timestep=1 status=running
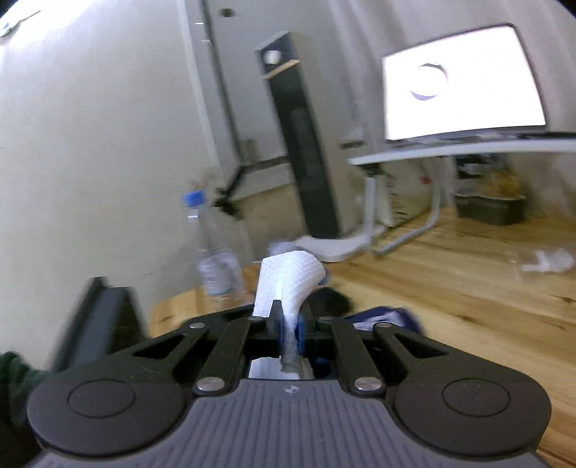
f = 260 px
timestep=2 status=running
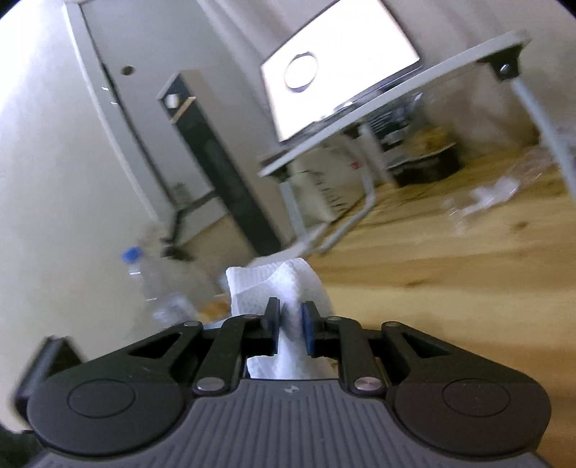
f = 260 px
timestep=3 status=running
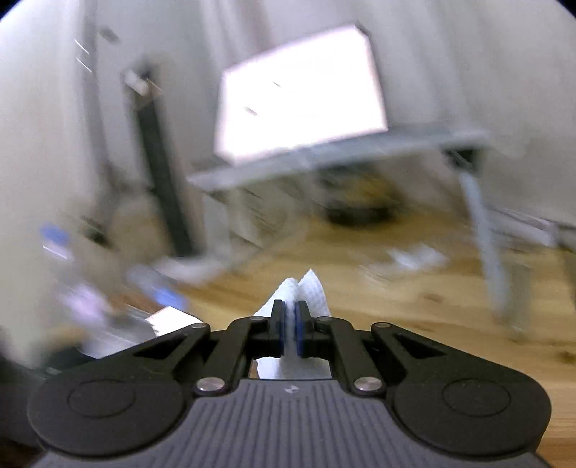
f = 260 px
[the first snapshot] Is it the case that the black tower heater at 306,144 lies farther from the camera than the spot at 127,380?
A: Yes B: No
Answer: A
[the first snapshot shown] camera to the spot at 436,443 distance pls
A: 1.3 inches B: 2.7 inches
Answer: A
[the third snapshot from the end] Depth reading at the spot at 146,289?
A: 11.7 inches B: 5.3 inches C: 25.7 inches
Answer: C
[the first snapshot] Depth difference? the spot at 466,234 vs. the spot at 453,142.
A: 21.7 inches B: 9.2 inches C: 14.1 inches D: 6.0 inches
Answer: B
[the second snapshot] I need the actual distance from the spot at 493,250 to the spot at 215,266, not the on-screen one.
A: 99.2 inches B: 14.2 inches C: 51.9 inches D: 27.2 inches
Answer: D
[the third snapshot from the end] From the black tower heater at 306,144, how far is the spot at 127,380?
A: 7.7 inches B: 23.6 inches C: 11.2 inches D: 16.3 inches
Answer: B
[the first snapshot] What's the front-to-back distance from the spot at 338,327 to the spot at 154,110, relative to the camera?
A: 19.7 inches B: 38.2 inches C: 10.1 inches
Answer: A
